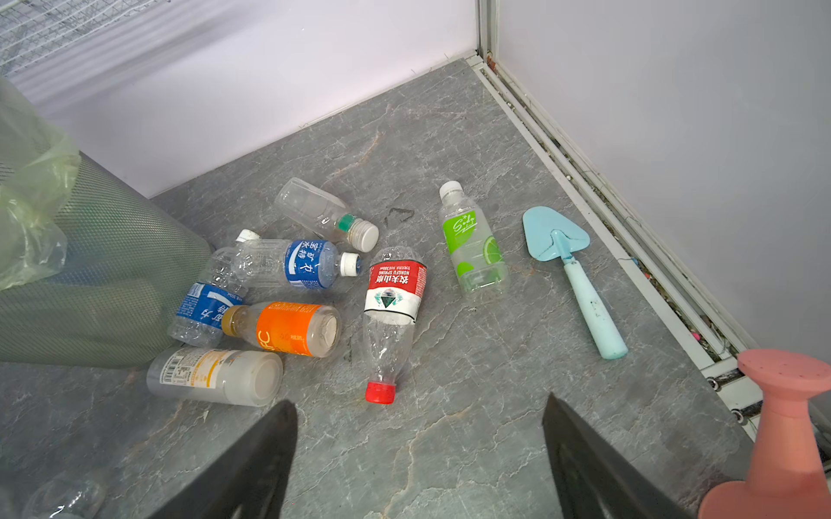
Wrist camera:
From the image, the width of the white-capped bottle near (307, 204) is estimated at 0.057 meters.
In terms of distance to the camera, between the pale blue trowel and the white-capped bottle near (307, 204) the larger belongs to the white-capped bottle.
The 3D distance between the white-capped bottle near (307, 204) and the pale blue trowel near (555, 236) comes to 0.337 meters.
